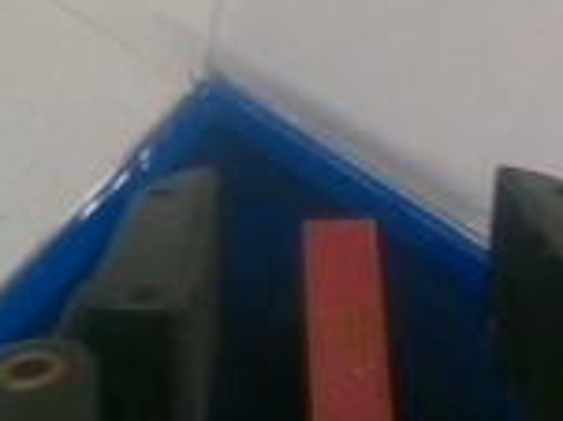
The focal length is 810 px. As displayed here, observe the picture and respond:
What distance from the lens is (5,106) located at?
0.638 ft

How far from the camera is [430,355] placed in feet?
0.49

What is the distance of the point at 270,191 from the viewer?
165mm

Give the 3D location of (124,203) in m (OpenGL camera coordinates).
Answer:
(-0.031, 0.002, -0.162)

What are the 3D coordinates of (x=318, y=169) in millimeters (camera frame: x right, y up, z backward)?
(8, 8, -166)

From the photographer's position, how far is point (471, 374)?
0.486 ft

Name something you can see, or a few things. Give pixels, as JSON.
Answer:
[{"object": "small red block", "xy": [348, 348]}]

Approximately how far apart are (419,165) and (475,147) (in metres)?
0.01

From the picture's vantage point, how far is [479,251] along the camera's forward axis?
15.4cm

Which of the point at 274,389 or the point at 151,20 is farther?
the point at 151,20

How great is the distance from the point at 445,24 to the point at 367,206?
6.4 cm

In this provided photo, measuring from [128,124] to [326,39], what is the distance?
0.05 meters

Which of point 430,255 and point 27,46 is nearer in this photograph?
point 430,255

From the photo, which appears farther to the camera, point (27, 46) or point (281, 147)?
point (27, 46)

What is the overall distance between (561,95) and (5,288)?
0.431ft

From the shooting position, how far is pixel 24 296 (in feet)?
0.51

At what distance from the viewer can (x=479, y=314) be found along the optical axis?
0.503 ft

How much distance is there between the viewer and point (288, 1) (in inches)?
8.08
